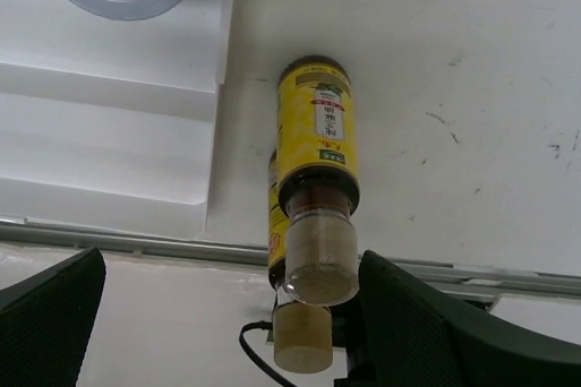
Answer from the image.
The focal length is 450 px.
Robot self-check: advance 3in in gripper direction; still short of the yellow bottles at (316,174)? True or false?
False
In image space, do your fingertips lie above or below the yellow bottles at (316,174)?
In the shot, the fingertips are below the yellow bottles at (316,174).
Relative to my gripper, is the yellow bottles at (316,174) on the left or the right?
That's right.
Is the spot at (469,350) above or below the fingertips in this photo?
In the photo, the spot at (469,350) is below the fingertips.
